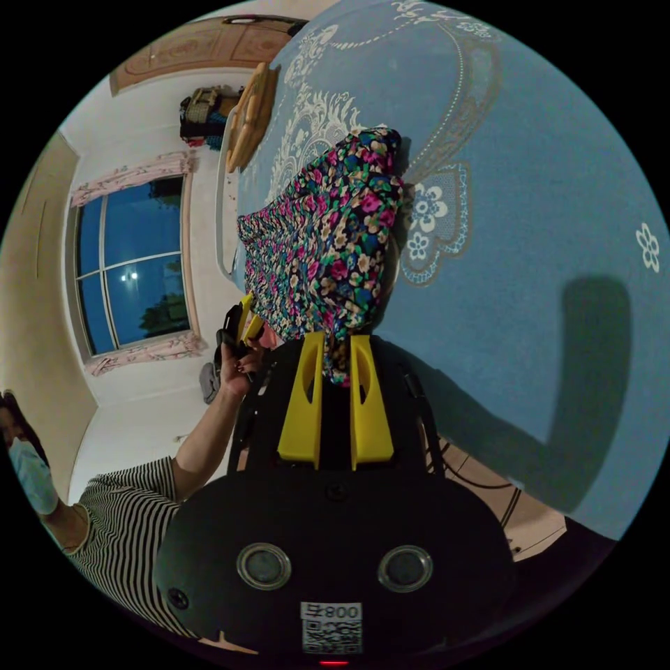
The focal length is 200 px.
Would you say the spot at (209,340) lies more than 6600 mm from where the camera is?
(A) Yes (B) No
B
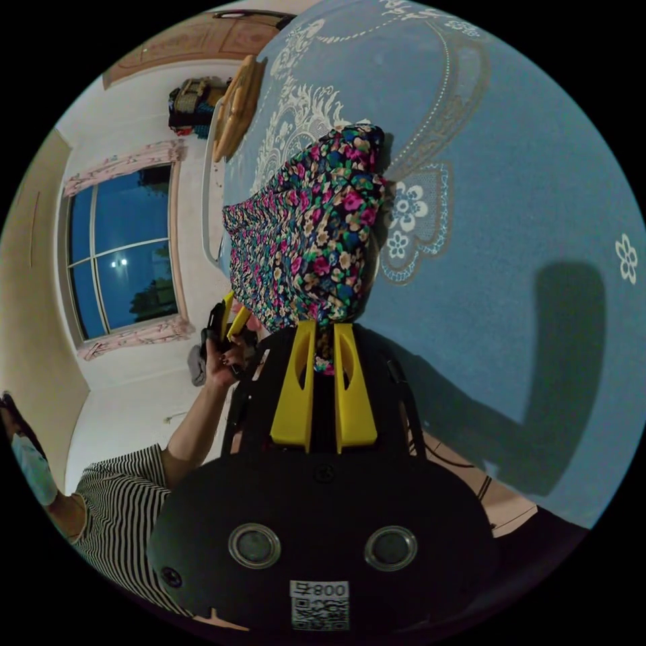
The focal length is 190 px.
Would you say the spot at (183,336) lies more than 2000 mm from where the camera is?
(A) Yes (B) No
A
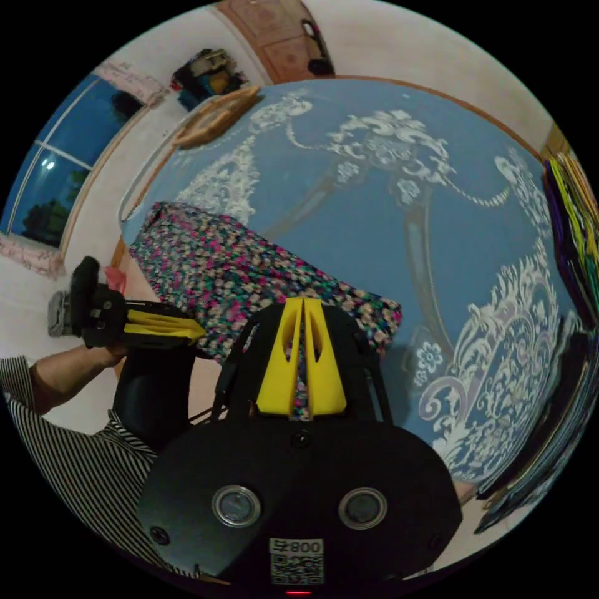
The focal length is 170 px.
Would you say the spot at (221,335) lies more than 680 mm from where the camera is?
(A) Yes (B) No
B
